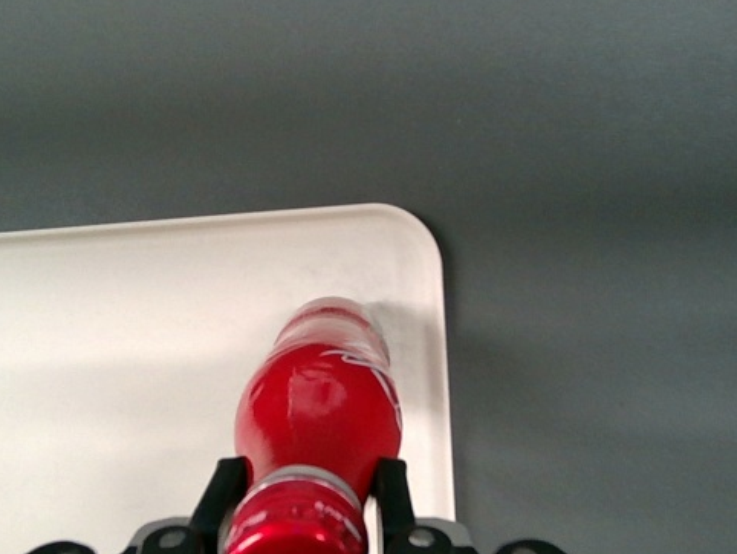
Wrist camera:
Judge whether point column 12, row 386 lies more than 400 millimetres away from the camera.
No
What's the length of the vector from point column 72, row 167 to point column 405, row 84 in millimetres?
193
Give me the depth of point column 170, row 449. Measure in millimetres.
319
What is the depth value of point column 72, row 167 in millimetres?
328
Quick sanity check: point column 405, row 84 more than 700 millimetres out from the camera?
No
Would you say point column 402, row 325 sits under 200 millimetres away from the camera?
No
